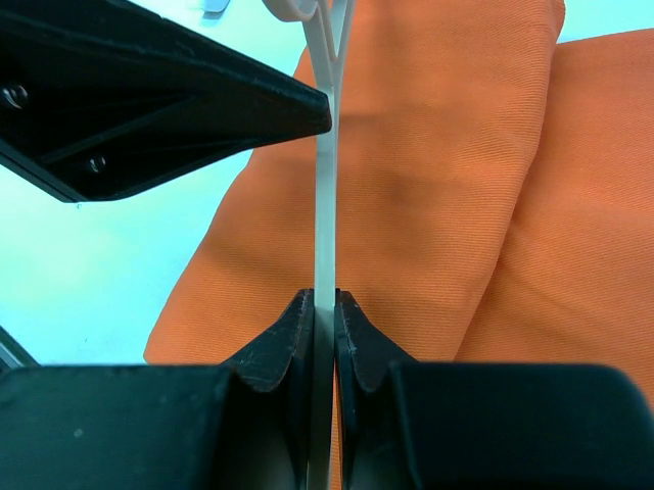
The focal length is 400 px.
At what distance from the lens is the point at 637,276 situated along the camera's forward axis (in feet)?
0.62

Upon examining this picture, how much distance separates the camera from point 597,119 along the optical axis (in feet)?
0.71

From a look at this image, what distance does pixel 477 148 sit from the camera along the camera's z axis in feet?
0.63

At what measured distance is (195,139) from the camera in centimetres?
12.5

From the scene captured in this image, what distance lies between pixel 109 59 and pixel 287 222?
0.13 metres

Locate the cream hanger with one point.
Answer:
(324, 205)

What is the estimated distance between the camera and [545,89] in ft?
0.63

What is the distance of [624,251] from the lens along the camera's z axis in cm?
19.2

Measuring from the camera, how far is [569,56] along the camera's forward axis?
0.23m

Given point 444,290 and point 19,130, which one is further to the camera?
point 444,290

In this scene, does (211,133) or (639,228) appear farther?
(639,228)

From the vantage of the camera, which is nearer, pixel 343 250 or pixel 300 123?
pixel 300 123

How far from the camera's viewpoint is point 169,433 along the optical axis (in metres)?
0.03

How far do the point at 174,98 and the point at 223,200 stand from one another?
0.14m

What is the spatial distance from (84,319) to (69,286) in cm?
4.2

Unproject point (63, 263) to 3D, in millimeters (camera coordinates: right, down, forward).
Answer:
(-251, 20, 386)

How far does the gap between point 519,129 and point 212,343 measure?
0.18 m

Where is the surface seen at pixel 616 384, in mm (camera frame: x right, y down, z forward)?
(24, 12, 32)
